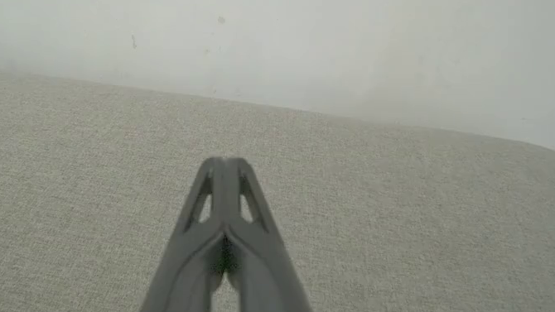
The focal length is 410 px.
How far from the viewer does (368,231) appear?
1.021 feet

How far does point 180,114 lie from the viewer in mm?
404

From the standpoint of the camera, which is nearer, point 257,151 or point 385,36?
point 257,151

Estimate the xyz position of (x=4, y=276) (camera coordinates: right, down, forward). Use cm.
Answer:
(-15.9, 7.2, 22.7)

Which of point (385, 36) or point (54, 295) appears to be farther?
point (385, 36)

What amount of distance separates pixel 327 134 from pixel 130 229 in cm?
22.4

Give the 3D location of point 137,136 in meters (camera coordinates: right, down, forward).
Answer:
(-0.126, -0.016, 0.357)

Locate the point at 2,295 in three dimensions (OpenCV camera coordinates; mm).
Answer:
(-155, 79, 219)

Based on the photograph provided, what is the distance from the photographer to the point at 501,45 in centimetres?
53.7

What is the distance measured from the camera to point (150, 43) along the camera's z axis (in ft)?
1.82

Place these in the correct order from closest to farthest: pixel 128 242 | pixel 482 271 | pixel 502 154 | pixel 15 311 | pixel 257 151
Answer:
pixel 15 311 < pixel 128 242 < pixel 482 271 < pixel 257 151 < pixel 502 154

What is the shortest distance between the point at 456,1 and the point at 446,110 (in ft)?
0.52

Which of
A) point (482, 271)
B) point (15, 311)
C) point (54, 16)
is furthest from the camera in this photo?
point (54, 16)

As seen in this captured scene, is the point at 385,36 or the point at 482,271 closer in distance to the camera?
the point at 482,271

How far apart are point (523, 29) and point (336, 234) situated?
399 millimetres

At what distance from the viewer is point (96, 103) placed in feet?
1.31

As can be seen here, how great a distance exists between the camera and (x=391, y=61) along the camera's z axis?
21.95 inches

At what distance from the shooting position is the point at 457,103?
1.946ft

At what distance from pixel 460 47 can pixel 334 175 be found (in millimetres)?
303

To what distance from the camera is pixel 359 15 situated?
51.9 centimetres

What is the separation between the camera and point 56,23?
541mm

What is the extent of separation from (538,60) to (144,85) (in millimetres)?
534

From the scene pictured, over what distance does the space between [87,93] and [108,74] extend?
0.623 ft
